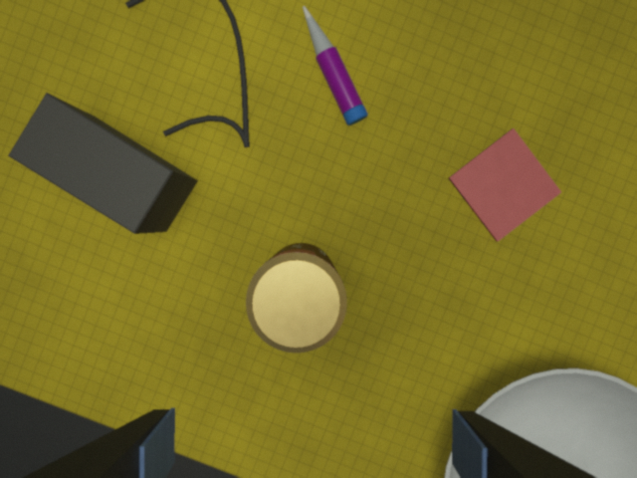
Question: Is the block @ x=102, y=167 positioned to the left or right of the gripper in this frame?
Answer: Left.

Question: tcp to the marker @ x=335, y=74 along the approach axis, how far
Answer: 0.224 metres.

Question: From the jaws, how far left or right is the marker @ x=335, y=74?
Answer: Right by 0.016 metres.

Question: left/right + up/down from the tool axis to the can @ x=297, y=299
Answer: Left by 0.009 metres and up by 0.026 metres.

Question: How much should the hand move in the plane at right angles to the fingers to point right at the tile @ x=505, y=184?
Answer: Right by 0.147 metres and up by 0.096 metres.

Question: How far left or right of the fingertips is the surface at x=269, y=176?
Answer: Left by 0.035 metres.

